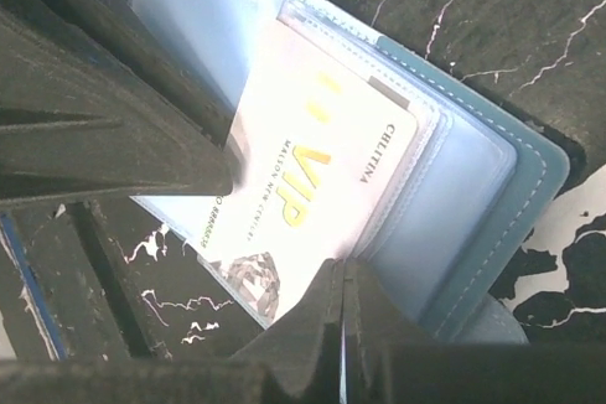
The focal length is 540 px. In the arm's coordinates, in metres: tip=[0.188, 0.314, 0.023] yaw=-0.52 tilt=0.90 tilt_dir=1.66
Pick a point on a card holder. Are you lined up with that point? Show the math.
Card holder: at (480, 176)
Going straight down, the gripper lands at: (366, 259)
Offset right in the picture: about 0.038 m
Offset up in the picture: about 0.029 m
Picture right, in the arm's axes = (cos(yaw), sin(yaw)) = (cos(-0.52), sin(-0.52)) = (0.868, -0.497)
Picture up, in the arm's axes = (-sin(yaw), cos(yaw)) = (0.497, 0.868)
Move = offset right * picture right + offset up * picture up = 0.038 * (0.868, -0.497) + 0.029 * (0.497, 0.868) = (0.047, 0.006) m
New position = tip + move = (0.188, 0.314) + (0.047, 0.006) = (0.235, 0.320) m
Distance to move = sqrt(0.047^2 + 0.006^2) = 0.047 m
Lined up (within 0.02 m)? 0.047 >= 0.02, so no
